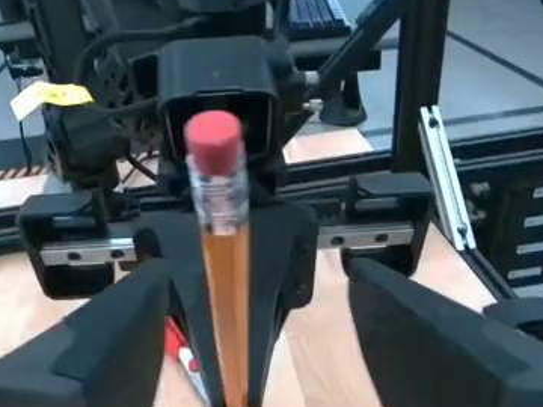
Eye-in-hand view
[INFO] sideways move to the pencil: 1.0 cm left
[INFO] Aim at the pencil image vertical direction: up
